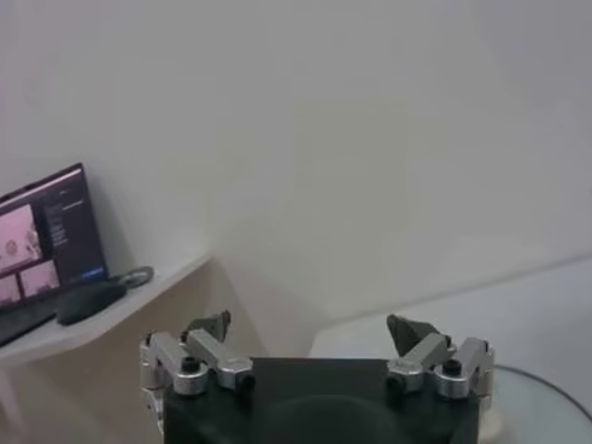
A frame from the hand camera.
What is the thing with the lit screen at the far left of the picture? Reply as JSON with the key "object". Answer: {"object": "laptop"}
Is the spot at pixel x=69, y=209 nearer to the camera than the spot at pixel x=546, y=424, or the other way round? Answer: The spot at pixel x=546, y=424
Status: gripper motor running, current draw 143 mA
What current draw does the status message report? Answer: The reported current draw is 143 mA.
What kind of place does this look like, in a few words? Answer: Indoors, by plain pale walls
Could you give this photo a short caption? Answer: Robot gripper facing a pale corner
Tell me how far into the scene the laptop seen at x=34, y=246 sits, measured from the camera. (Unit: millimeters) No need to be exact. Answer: 852 mm
